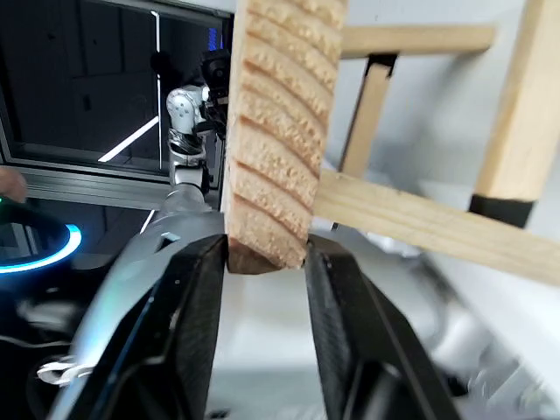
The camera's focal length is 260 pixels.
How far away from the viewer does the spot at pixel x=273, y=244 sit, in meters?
0.088 m.
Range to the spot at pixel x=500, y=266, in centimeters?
13.5 cm.
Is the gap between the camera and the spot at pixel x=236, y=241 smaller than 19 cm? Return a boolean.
True
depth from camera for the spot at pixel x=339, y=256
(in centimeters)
7.6 cm.
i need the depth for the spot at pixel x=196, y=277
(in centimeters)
6.7 cm.
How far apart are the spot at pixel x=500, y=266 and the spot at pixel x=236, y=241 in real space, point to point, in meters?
0.137 m.
